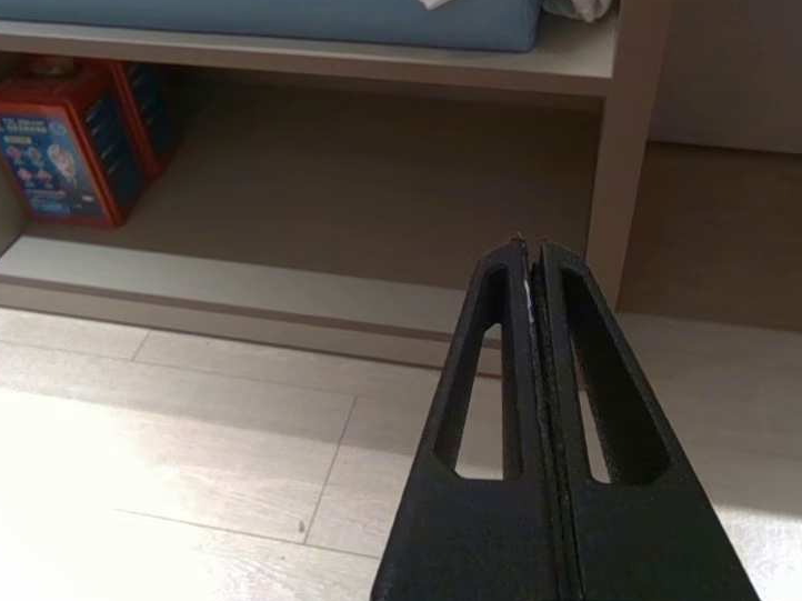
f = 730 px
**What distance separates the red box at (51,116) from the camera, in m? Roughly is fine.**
roughly 0.89 metres

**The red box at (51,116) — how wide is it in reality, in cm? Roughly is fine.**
roughly 16 centimetres

